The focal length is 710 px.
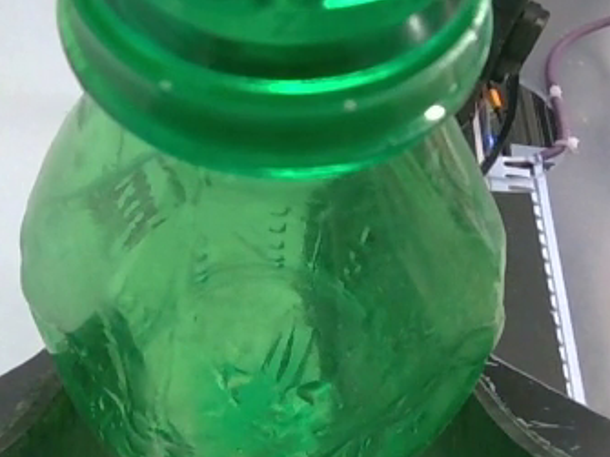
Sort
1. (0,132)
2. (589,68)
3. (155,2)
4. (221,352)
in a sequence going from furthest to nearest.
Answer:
1. (589,68)
2. (0,132)
3. (221,352)
4. (155,2)

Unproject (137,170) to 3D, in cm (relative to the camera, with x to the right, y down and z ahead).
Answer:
(-1.8, -0.6, 7.7)

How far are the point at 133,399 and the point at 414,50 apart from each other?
0.054 m

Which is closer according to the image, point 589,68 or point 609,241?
point 609,241

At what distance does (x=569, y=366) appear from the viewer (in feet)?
1.360

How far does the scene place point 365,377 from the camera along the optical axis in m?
0.087

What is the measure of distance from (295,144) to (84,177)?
0.029 m

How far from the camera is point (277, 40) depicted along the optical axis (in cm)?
6.1

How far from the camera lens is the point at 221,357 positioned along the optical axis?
0.265ft

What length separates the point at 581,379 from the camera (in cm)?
41.2

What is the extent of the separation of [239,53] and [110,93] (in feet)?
0.048

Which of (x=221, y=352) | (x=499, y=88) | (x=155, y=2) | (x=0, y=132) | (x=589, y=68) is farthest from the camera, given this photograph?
(x=589, y=68)

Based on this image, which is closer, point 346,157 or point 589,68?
point 346,157

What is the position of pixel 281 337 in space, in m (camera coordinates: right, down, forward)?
(-0.003, 0.012, 0.080)

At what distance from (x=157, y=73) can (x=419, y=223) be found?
35 mm

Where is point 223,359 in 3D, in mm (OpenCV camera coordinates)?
(-9, 15, 81)

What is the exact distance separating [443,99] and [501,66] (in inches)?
13.77

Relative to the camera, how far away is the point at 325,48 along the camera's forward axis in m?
0.062

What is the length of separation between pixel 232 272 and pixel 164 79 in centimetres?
2.3

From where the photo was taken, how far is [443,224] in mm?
86

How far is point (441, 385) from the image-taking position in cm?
9.7

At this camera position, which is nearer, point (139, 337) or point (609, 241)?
point (139, 337)

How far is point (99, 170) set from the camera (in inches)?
3.14
